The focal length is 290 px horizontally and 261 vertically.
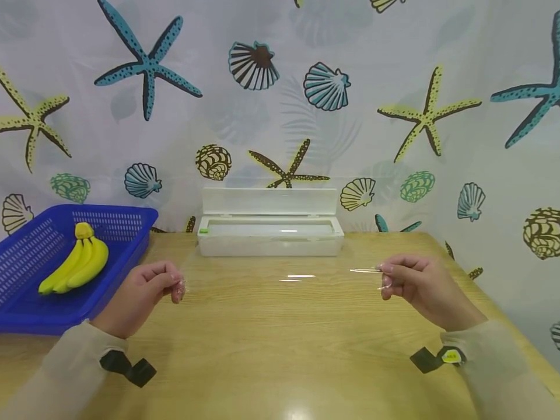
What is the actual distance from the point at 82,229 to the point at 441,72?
2.741 feet

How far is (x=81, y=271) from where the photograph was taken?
57.0 centimetres

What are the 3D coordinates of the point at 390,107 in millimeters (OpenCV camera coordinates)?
(232, -241, 627)

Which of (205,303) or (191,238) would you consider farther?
(191,238)

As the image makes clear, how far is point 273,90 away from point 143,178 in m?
0.359

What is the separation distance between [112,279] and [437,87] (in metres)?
0.740

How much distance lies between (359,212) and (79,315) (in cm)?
64.9

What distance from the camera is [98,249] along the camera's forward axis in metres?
0.632

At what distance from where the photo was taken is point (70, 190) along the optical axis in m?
0.681

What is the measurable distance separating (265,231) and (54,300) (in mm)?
451

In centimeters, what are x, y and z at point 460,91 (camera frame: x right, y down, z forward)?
(37.0, -26.9, 61.8)

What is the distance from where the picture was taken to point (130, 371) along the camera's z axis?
0.342m

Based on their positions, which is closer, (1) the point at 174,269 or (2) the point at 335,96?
(1) the point at 174,269

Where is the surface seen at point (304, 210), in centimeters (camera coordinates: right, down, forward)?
(6.1, 0.2, 73.9)

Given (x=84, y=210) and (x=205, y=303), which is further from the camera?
(x=84, y=210)

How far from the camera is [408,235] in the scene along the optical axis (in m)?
0.829

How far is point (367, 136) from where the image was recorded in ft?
2.177

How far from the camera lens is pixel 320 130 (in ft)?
2.102

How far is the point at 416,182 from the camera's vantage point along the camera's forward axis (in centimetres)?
74.3

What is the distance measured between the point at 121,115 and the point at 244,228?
14.80 inches

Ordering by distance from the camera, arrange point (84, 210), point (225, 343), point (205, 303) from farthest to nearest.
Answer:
point (84, 210), point (205, 303), point (225, 343)

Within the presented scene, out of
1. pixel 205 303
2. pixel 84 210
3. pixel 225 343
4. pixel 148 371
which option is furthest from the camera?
pixel 84 210

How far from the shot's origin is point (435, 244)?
2.590 feet
